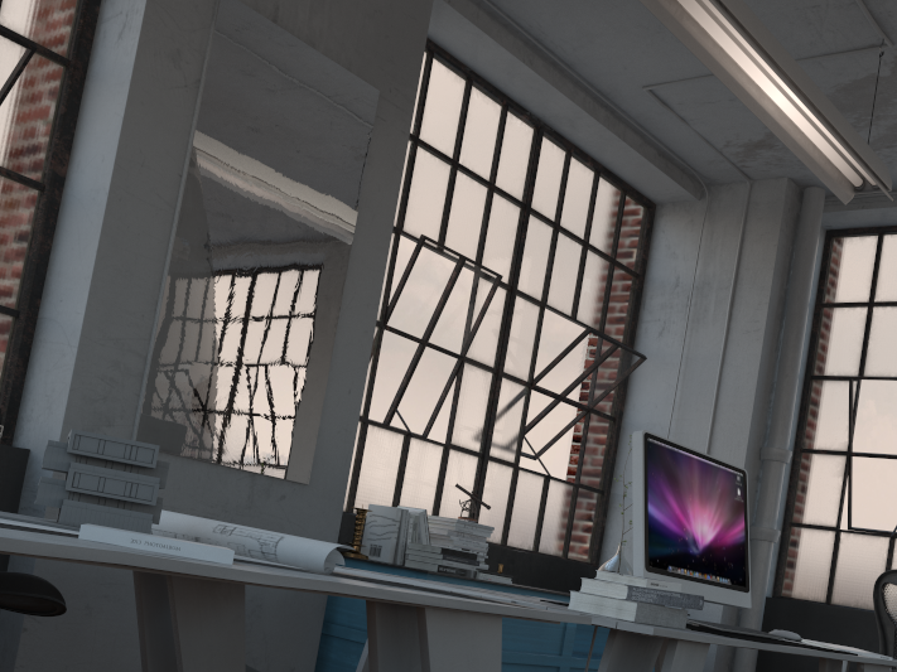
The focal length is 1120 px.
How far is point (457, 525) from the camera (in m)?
5.221
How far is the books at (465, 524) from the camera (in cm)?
521.8
